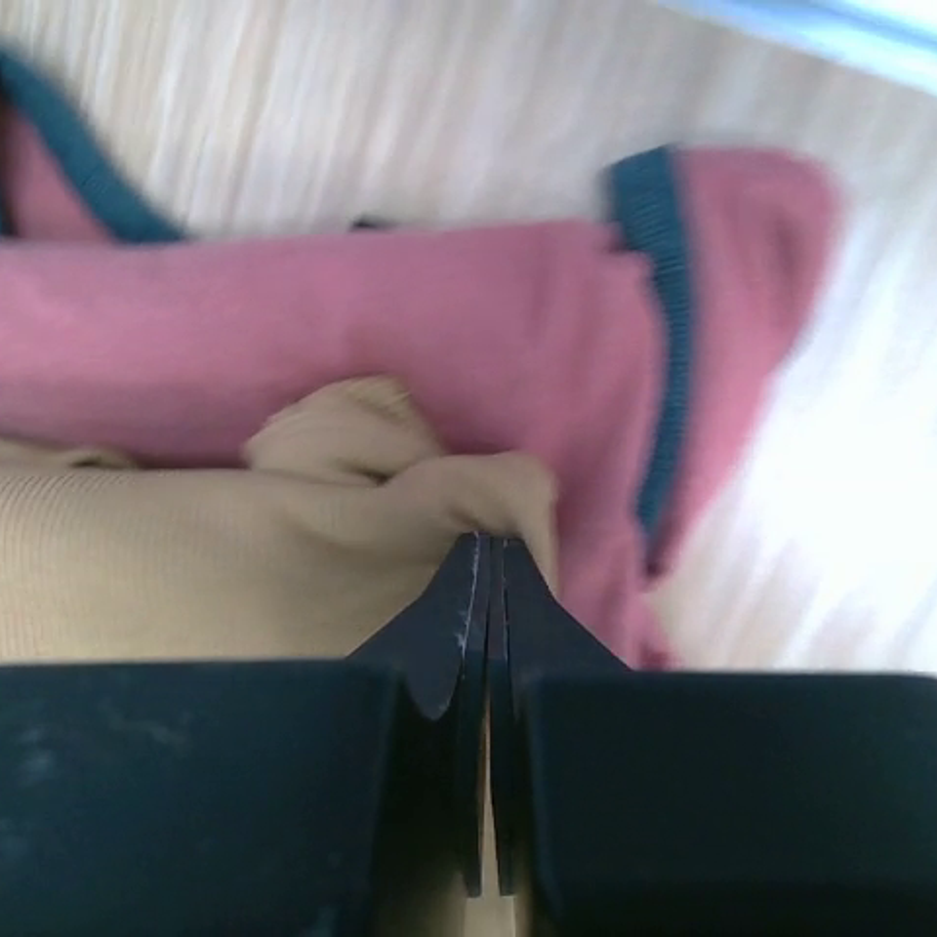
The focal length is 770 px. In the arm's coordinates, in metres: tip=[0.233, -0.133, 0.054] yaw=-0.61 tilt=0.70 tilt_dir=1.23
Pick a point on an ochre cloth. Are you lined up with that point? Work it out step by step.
Ochre cloth: pixel (18, 551)
Where the gripper would land if lowered vertically: (531, 505)
Offset right in the image ≈ -0.082 m
Offset up in the image ≈ 0.004 m
Image right, in the arm's axes = (cos(yaw), sin(yaw)) = (cos(-0.61), sin(-0.61)) = (0.820, -0.573)
Image up, in the arm's axes = (-sin(yaw), cos(yaw)) = (0.573, 0.820)
Move = offset right * image right + offset up * image up = -0.082 * (0.820, -0.573) + 0.004 * (0.573, 0.820) = (-0.065, 0.050) m
Goal = tip + move = (0.233, -0.133) + (-0.065, 0.050) = (0.168, -0.083) m
Distance to move = sqrt((-0.065)^2 + 0.050^2) = 0.082 m
Lined up (within 0.02 m)? 0.082 >= 0.02, so no
